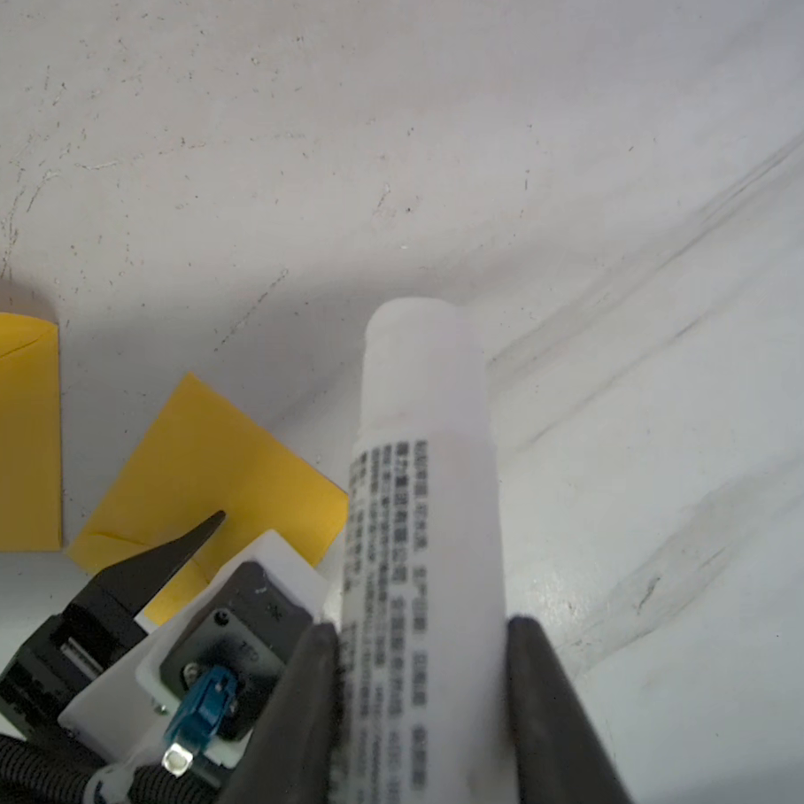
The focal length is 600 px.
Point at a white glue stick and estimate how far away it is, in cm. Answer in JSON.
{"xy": [424, 756], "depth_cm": 6.9}
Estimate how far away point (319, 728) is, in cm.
7.1
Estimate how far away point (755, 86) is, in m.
0.306
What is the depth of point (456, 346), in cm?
10.4
